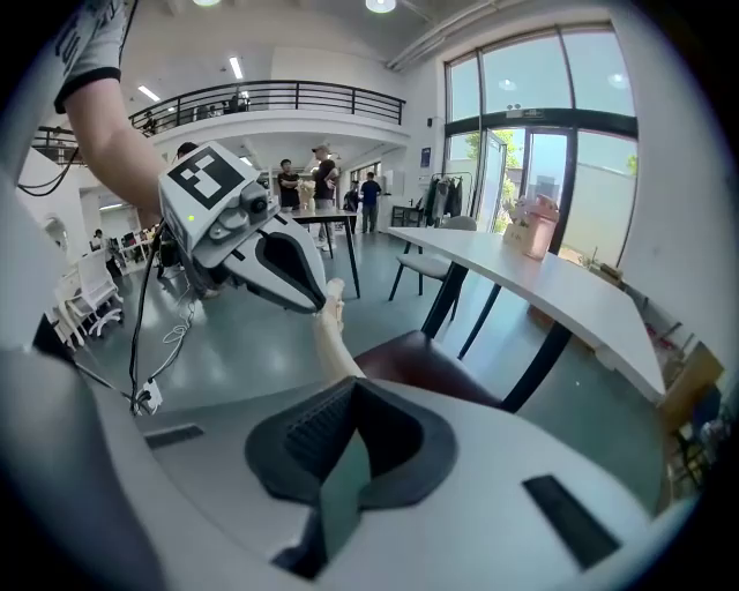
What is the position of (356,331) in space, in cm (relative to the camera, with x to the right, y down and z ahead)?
(-3.6, 28.8, 128.4)

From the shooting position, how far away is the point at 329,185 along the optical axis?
2.462 m

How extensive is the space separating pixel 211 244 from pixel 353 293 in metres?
1.633

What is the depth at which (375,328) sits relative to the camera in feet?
4.322

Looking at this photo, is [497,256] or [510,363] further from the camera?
[510,363]

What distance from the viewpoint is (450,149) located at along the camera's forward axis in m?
2.965

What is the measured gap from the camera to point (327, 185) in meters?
2.439

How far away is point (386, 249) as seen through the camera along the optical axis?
125.48 inches

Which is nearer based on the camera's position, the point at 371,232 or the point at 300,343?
the point at 300,343

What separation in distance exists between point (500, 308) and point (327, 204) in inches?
107.80

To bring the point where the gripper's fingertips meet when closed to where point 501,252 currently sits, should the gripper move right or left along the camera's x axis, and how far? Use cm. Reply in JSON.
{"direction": "right", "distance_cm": 40.5}

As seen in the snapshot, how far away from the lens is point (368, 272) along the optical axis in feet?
7.323

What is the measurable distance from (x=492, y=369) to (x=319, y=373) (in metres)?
1.131

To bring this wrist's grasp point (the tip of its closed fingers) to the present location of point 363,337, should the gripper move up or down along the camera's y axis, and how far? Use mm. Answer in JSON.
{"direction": "down", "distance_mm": 267}

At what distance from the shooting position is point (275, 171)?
4.822 meters

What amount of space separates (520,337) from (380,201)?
4763mm

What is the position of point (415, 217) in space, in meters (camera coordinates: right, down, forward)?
(1.379, -1.936, 4.103)

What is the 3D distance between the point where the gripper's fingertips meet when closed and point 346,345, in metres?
1.102

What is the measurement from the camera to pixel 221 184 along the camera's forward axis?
0.114 m

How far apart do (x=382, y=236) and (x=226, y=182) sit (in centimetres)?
444.0

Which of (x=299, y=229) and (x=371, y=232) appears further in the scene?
(x=371, y=232)

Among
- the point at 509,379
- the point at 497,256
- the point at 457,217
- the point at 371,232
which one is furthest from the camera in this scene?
the point at 371,232

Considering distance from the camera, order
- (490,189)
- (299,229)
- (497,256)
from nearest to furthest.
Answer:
(299,229) < (497,256) < (490,189)

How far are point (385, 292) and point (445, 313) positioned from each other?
119.1 cm

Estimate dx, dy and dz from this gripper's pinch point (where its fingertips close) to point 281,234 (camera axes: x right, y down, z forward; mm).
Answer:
(-79, -117, 67)

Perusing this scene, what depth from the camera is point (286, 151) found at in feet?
13.264

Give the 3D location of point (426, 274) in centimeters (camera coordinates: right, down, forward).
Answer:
(43.9, -13.0, 111.2)
